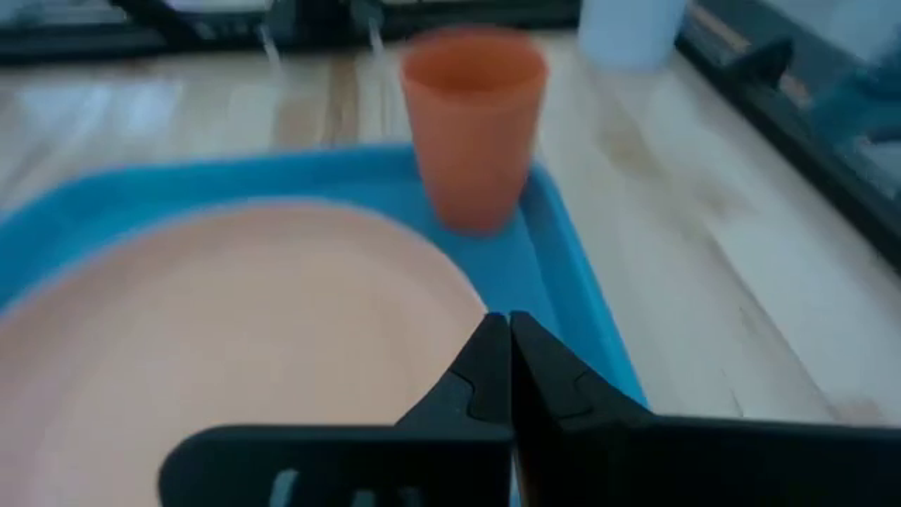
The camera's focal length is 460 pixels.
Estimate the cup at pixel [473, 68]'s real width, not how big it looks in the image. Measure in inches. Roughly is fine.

3 in.

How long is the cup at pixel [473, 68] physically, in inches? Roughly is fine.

5 in.

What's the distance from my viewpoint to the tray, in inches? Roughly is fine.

11 in.

